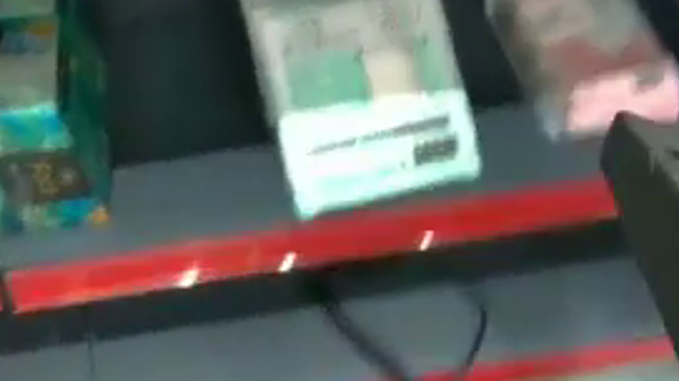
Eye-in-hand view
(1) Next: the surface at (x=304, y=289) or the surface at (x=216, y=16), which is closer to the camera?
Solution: The surface at (x=216, y=16)
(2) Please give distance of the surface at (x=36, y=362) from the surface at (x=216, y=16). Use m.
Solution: 0.504 m
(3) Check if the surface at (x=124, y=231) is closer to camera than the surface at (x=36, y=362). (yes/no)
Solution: Yes
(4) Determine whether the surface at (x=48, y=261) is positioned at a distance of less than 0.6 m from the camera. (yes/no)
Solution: No
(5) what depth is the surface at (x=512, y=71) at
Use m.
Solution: 0.858 m
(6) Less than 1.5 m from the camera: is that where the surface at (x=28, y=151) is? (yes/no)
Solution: Yes
